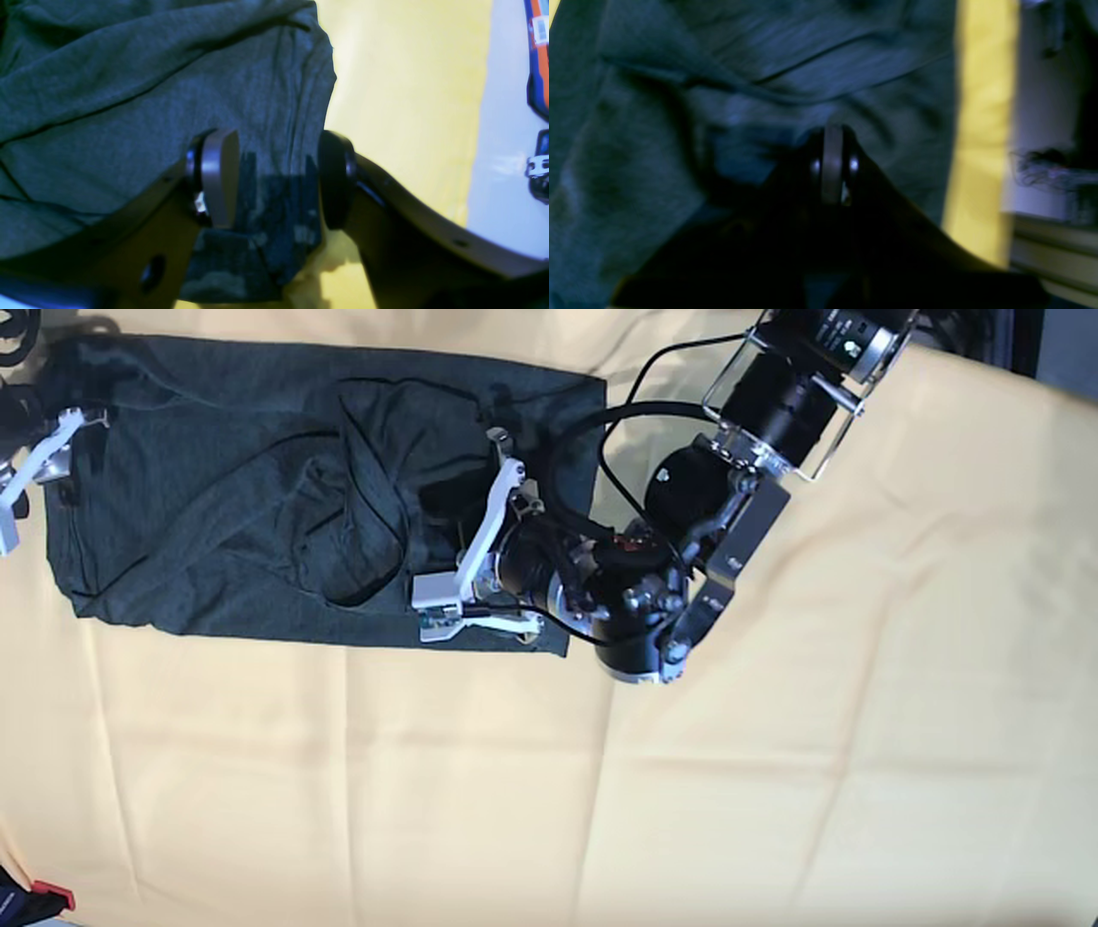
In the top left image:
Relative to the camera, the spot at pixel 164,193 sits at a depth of 0.073 metres.
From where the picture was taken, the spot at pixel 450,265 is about 0.049 metres away.
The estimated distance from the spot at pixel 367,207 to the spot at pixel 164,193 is 0.064 metres.
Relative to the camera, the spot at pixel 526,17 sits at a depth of 0.203 metres.
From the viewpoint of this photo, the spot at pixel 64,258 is 0.047 metres away.
